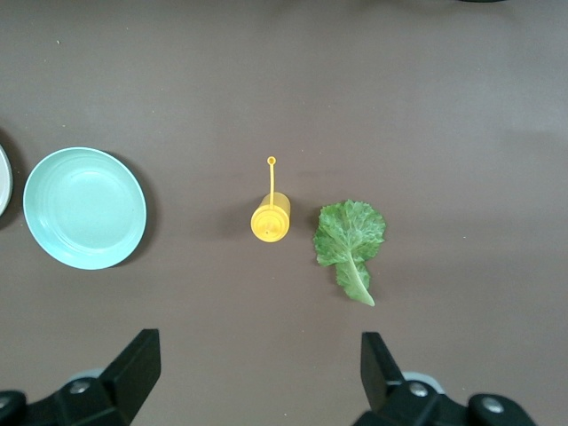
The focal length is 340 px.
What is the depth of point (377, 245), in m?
0.559
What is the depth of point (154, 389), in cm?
62.6
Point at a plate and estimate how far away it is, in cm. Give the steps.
Position in the image: (83, 199)
Edge pixels: (39, 162), (129, 253)
Apparent span = √((129 − 39)² + (253 − 162)²) = 128 px
True span ≈ 19.8 cm
Depth = focal length × true span ÷ apparent span = 340 × 19.8 ÷ 128 = 52.6 cm
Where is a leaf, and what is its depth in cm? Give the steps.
Position in the image: (348, 239)
Edge pixels: (341, 285), (354, 201)
Apparent span = √((354 − 341)² + (285 − 201)²) = 85 px
True span ≈ 13.9 cm
Depth = focal length × true span ÷ apparent span = 340 × 13.9 ÷ 85 = 55.6 cm
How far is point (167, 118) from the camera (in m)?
0.543
